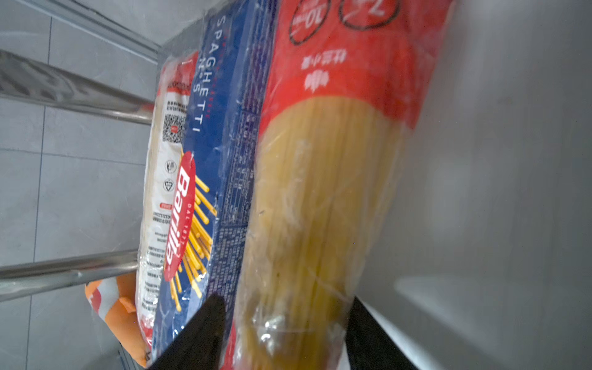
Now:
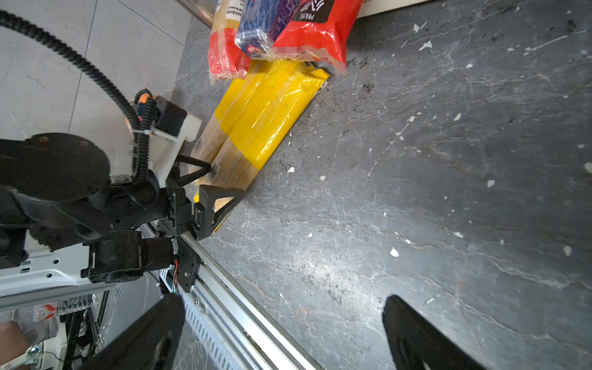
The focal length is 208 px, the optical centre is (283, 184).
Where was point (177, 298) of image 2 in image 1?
on the gripper
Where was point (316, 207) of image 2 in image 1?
out of view
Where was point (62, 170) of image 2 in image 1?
moved
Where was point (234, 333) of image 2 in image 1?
out of view
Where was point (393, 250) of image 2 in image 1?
out of view
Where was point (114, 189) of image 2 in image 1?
out of view
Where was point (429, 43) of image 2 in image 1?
out of view
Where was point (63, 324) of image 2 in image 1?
out of view
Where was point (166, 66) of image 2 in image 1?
[134, 193]
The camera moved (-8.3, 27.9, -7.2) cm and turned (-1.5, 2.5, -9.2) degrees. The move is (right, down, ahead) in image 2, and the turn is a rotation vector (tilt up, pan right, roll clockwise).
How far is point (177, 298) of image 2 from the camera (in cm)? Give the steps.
Match in image 1: it moves with the camera, so can't triangulate
Depth by eye ≈ 8.4 cm
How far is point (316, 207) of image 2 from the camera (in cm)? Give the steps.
Match in image 1: out of view, so can't triangulate
Depth by eye ≈ 27.1 cm
